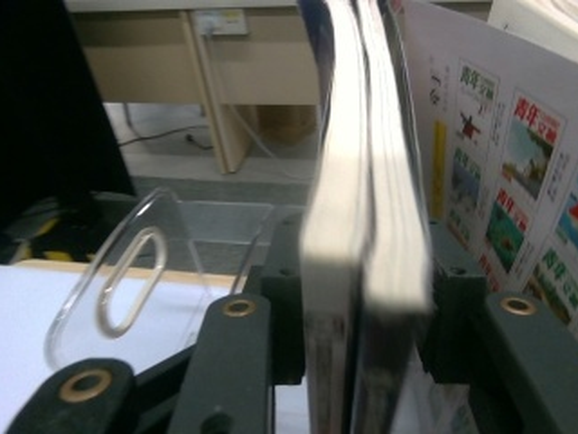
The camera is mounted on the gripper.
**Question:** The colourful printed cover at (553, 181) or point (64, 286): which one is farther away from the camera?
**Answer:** point (64, 286)

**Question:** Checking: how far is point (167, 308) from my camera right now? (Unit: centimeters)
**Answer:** 39.2 cm

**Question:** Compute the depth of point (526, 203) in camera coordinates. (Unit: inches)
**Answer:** 5.1 in

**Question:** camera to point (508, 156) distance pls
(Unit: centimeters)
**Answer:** 13.3 cm

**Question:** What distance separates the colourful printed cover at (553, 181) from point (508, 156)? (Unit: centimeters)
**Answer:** 2.3 cm

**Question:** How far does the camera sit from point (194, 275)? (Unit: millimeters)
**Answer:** 424 mm

